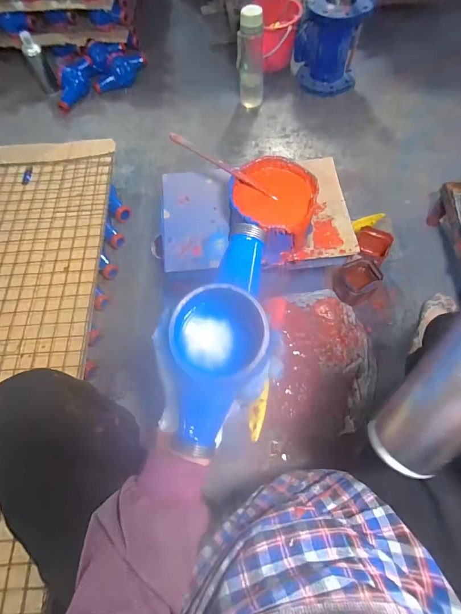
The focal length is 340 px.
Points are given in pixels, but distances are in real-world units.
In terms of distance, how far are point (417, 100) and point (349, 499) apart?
138.6 cm

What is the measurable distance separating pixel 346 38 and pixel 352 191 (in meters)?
0.49

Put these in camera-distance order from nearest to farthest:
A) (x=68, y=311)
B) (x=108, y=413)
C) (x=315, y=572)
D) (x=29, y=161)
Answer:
(x=315, y=572) → (x=108, y=413) → (x=68, y=311) → (x=29, y=161)

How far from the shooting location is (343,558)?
345 mm

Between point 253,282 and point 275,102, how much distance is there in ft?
3.64

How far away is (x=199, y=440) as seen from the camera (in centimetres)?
29.8

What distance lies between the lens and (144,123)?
3.905 feet

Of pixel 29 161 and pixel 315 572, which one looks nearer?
pixel 315 572

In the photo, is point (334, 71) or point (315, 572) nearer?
point (315, 572)

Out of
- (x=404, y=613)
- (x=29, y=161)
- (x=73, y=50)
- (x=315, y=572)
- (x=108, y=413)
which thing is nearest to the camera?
(x=404, y=613)

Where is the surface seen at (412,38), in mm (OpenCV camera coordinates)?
(683, -1005, 1276)

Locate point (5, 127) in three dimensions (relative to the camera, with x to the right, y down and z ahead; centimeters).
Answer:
(-76.1, -60.7, 115.2)

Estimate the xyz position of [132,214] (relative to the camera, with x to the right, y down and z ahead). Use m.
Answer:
(-0.292, -0.276, 1.019)

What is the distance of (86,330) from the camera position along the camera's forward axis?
776mm

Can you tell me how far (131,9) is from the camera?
4.320 feet

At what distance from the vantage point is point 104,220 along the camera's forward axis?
90.8cm

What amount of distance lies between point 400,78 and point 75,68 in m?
1.19

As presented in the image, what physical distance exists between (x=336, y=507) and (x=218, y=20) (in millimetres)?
1693

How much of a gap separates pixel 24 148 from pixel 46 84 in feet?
1.28

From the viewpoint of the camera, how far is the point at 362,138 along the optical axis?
1110mm

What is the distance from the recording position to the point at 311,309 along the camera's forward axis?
33.47 inches

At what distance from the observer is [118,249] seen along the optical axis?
0.97 m

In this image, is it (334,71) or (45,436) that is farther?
(334,71)
